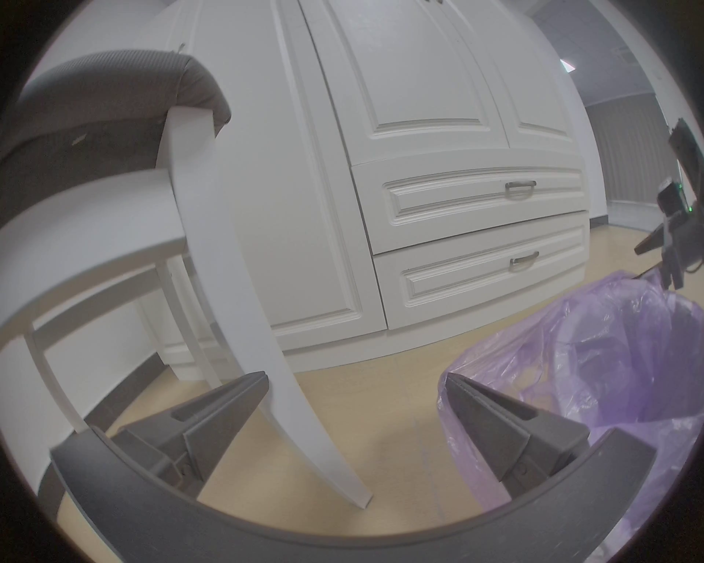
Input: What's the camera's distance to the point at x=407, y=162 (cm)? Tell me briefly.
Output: 33.1 centimeters or so.
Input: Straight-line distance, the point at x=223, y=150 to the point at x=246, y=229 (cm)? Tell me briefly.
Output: Straight line: 19.5 centimeters.
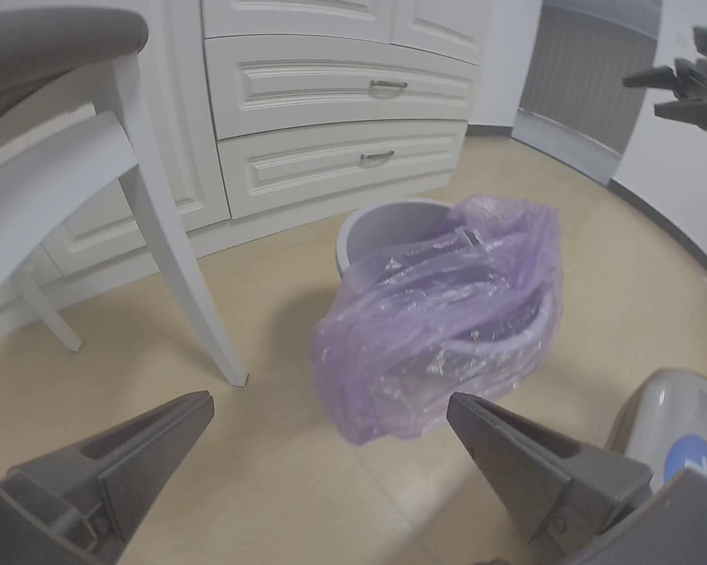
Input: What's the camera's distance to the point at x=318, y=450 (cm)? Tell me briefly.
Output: 31.9 centimeters or so.
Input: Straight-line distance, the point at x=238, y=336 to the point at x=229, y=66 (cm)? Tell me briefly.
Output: Straight line: 47.7 centimeters.
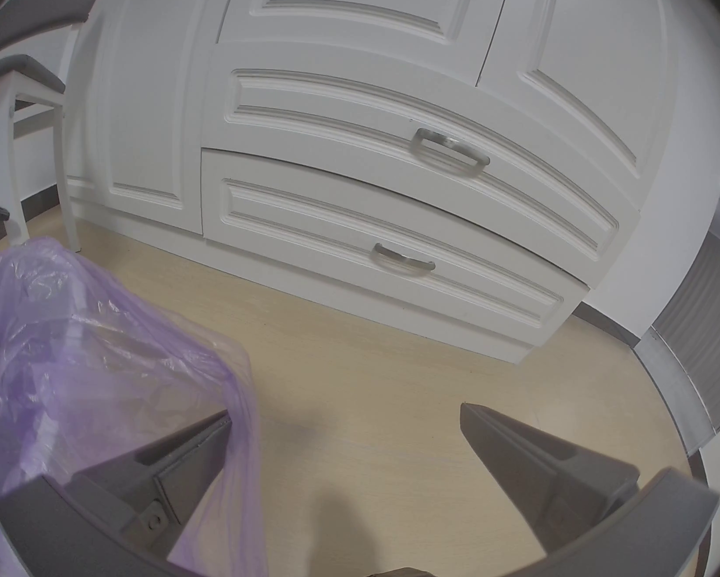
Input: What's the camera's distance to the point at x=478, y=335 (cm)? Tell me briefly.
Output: 46.5 centimeters or so.
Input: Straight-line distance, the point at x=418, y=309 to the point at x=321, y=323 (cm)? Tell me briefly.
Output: Straight line: 19.5 centimeters.
